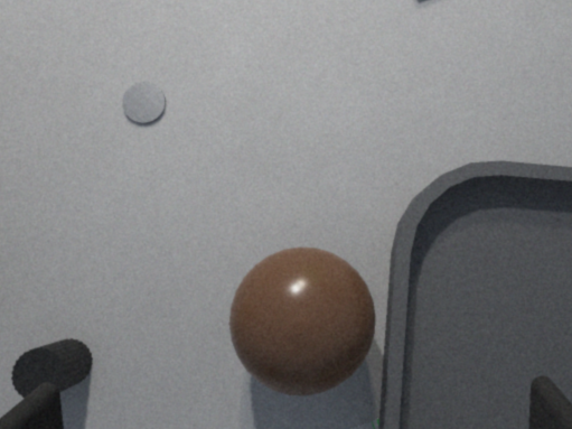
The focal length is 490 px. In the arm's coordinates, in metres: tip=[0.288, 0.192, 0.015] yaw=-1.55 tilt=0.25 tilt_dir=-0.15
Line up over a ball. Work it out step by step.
Ball: pixel (302, 320)
Where the gripper would land: (309, 339)
Error right in the picture: about -0.003 m
Error up in the picture: about 0.008 m
Picture right, in the arm's axes = (cos(yaw), sin(yaw)) = (cos(-1.55), sin(-1.55)) = (0.021, -1.000)
Picture up, in the arm's axes = (-sin(yaw), cos(yaw)) = (1.000, 0.021)
Move = error right * picture right + error up * picture up = -0.003 * (0.021, -1.000) + 0.008 * (1.000, 0.021) = (0.008, 0.003) m
New position = tip + move = (0.288, 0.192) + (0.008, 0.003) = (0.296, 0.195) m
Length of the move = sqrt(0.008^2 + 0.003^2) = 0.009 m
Lined up already (within 0.02 m)? 0.009 < 0.02, so yes
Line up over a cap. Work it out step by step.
Cap: pixel (52, 366)
Where the gripper would land: (309, 339)
Error right in the picture: about -0.121 m
Error up in the picture: about -0.015 m
Picture right, in the arm's axes = (cos(yaw), sin(yaw)) = (cos(-1.55), sin(-1.55)) = (0.021, -1.000)
Picture up, in the arm's axes = (-sin(yaw), cos(yaw)) = (1.000, 0.021)
Move = error right * picture right + error up * picture up = -0.121 * (0.021, -1.000) + (-0.015) * (1.000, 0.021) = (-0.018, 0.121) m
New position = tip + move = (0.288, 0.192) + (-0.018, 0.121) = (0.270, 0.313) m
Length of the move = sqrt((-0.018)^2 + 0.121^2) = 0.122 m
Lined up already (within 0.02 m)? 0.122 >= 0.02, so no
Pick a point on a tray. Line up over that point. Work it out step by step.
Tray: pixel (549, 308)
Where the gripper would land: (309, 339)
Error right in the picture: about 0.128 m
Error up in the picture: about 0.004 m
Picture right, in the arm's axes = (cos(yaw), sin(yaw)) = (cos(-1.55), sin(-1.55)) = (0.021, -1.000)
Picture up, in the arm's axes = (-sin(yaw), cos(yaw)) = (1.000, 0.021)
Move = error right * picture right + error up * picture up = 0.128 * (0.021, -1.000) + 0.004 * (1.000, 0.021) = (0.007, -0.128) m
New position = tip + move = (0.288, 0.192) + (0.007, -0.128) = (0.295, 0.064) m
Length of the move = sqrt(0.007^2 + (-0.128)^2) = 0.128 m
Lined up already (within 0.02 m)? 0.128 >= 0.02, so no
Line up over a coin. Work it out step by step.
Coin: pixel (143, 102)
Where the gripper would land: (309, 339)
Error right in the picture: about -0.092 m
Error up in the picture: about 0.120 m
Picture right, in the arm's axes = (cos(yaw), sin(yaw)) = (cos(-1.55), sin(-1.55)) = (0.021, -1.000)
Picture up, in the arm's axes = (-sin(yaw), cos(yaw)) = (1.000, 0.021)
Move = error right * picture right + error up * picture up = -0.092 * (0.021, -1.000) + 0.120 * (1.000, 0.021) = (0.118, 0.095) m
New position = tip + move = (0.288, 0.192) + (0.118, 0.095) = (0.406, 0.287) m
Length of the move = sqrt(0.118^2 + 0.095^2) = 0.151 m
Lined up already (within 0.02 m)? 0.151 >= 0.02, so no
